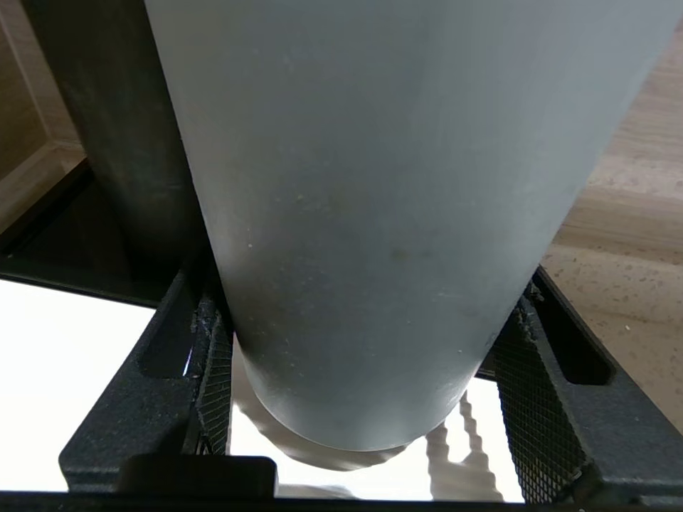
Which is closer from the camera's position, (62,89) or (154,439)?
(154,439)

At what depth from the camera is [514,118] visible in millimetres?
52

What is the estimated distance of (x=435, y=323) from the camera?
7.8 centimetres

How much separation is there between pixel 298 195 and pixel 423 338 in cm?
3.6

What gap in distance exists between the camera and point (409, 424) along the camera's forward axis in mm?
107

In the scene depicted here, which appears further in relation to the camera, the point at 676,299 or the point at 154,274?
the point at 676,299

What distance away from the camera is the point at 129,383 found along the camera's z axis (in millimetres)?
79

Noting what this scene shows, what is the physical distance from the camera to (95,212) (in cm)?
19.3

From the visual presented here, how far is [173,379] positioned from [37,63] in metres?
0.24

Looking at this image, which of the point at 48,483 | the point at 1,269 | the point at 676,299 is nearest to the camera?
the point at 48,483

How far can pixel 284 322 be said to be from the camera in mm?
82

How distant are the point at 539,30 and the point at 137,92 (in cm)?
11.0

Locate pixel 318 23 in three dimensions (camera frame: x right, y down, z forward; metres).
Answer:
(-0.002, -0.023, 0.046)

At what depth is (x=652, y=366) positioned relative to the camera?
0.776ft

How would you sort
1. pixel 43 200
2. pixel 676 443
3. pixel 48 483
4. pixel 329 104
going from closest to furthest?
1. pixel 329 104
2. pixel 676 443
3. pixel 48 483
4. pixel 43 200

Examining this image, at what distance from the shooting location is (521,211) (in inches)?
2.50

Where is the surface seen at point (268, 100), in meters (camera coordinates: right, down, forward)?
(-0.008, -0.018, 0.053)

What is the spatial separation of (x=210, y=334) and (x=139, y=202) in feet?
0.26

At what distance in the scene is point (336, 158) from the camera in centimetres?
5.5

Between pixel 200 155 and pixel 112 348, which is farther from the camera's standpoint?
pixel 112 348

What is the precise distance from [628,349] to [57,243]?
274 mm

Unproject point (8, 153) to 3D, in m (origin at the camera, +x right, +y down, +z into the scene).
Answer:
(-0.181, -0.056, 0.242)
